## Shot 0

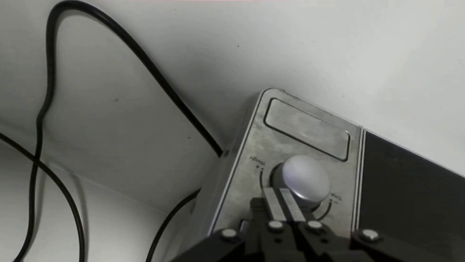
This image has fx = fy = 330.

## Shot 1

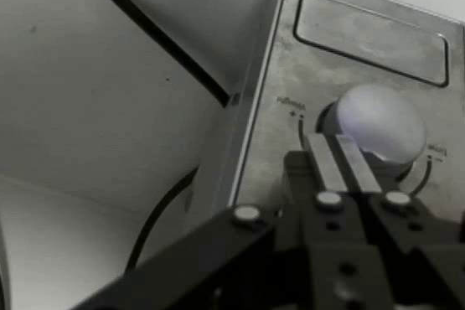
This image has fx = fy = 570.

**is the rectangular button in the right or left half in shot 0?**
right

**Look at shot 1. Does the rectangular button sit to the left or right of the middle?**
right

